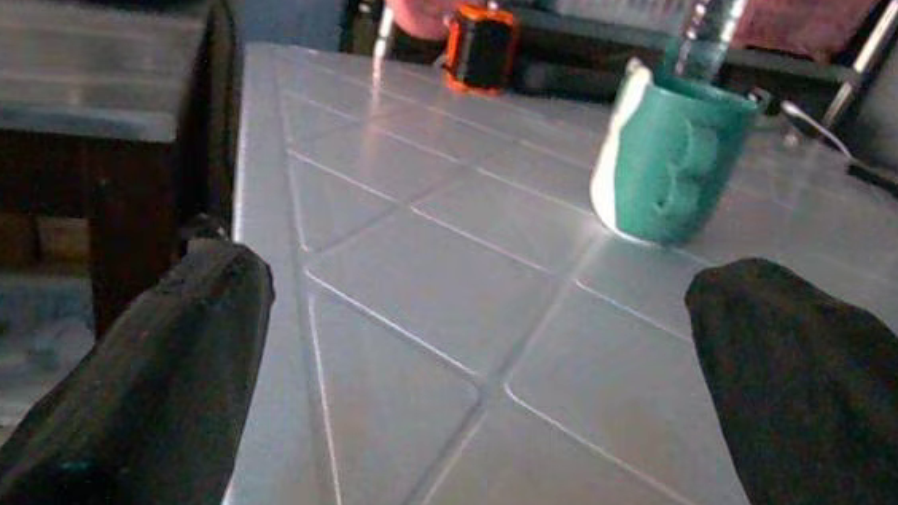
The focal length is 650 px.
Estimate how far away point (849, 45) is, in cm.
94.5
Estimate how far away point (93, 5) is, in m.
0.733
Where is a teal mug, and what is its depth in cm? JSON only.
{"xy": [677, 133], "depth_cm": 36.2}
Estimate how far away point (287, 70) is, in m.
0.655
